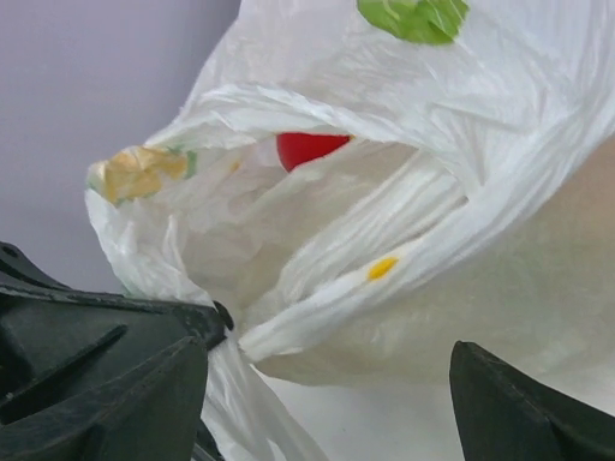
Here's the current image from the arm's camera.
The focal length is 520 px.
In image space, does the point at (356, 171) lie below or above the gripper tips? In the picture, the point at (356, 171) is above the gripper tips.
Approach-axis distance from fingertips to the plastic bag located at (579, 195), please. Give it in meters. 0.13 m more.
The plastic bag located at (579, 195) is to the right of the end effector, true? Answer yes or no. yes
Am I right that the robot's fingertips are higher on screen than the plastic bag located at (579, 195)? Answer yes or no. No.
